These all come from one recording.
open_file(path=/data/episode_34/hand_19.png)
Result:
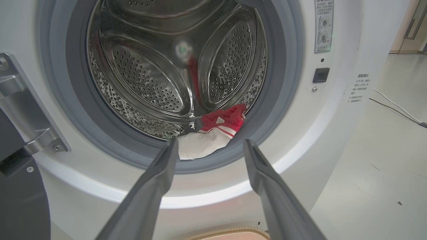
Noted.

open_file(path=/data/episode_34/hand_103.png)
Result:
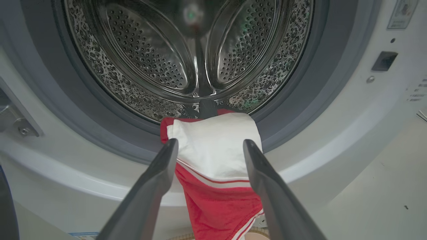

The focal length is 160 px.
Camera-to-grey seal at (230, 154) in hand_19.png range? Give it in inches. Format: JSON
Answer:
{"answer_in": 11.1}
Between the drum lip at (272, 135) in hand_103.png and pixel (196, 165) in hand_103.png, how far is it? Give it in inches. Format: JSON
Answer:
{"answer_in": 4.1}
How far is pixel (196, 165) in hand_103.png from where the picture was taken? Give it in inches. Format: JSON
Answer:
{"answer_in": 6.5}
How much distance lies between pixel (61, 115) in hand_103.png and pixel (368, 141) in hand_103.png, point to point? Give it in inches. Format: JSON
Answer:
{"answer_in": 14.5}
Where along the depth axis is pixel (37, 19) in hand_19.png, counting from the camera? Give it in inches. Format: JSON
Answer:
{"answer_in": 6.0}
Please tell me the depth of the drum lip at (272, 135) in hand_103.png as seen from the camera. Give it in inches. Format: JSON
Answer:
{"answer_in": 8.1}
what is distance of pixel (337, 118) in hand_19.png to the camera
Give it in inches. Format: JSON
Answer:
{"answer_in": 9.8}
